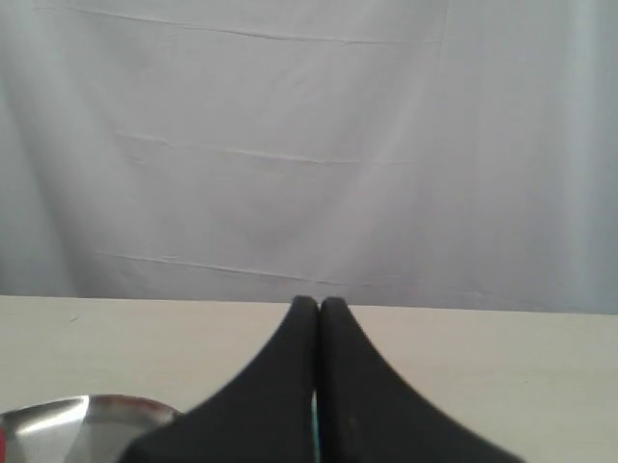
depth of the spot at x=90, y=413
about 46.4 cm
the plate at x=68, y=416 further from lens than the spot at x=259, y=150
no
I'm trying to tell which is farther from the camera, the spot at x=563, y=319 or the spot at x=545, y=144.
the spot at x=545, y=144
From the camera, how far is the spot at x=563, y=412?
about 47.8 cm
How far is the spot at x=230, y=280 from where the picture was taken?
about 105.5 cm
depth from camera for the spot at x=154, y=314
about 69.2 cm
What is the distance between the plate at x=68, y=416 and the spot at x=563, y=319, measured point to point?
about 62.3 cm
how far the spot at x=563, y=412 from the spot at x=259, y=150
about 68.1 cm
